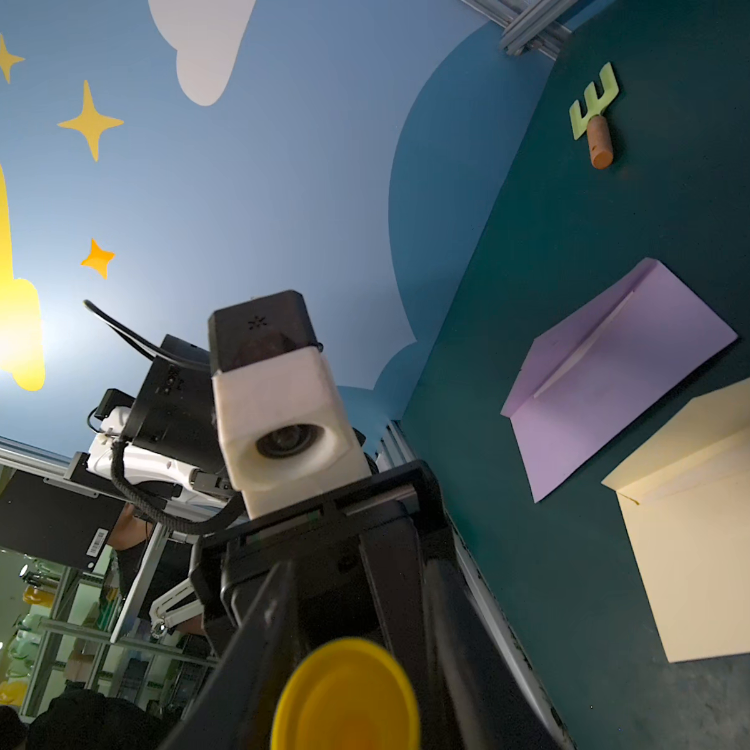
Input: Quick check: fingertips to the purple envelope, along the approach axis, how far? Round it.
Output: approximately 29 centimeters
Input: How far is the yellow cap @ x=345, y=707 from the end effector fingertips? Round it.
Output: approximately 2 centimeters
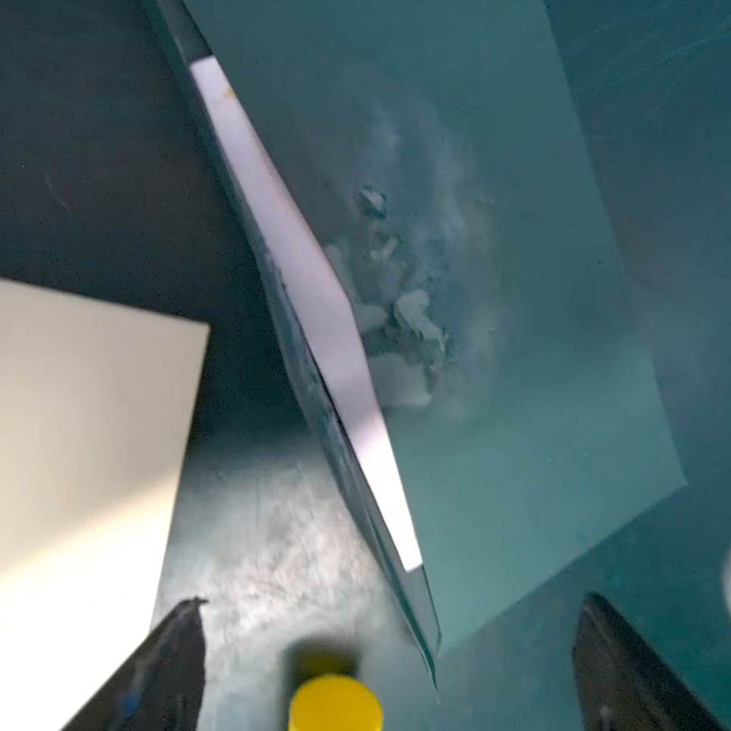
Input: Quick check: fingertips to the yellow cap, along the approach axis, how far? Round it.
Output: approximately 2 centimeters
